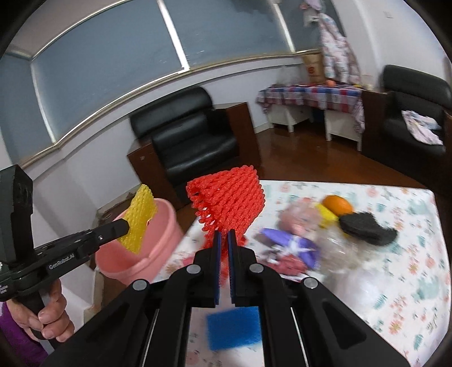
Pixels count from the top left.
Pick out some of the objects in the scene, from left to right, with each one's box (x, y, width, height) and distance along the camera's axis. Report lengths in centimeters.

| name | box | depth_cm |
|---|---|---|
| pink plastic bucket | [95, 198, 88, 87] | 45.0 |
| black leather armchair | [128, 86, 132, 123] | 142.9 |
| blue sponge | [207, 307, 55, 44] | 15.8 |
| plaid tablecloth | [256, 86, 109, 48] | 95.2 |
| purple plastic package | [261, 228, 59, 42] | 20.4 |
| clear plastic bag | [276, 65, 29, 21] | 147.7 |
| clear plastic bag | [278, 198, 45, 39] | 21.6 |
| brown paper bag | [302, 53, 24, 31] | 121.4 |
| clear plastic bag | [315, 224, 62, 50] | 15.9 |
| orange fruit | [321, 195, 32, 22] | 23.6 |

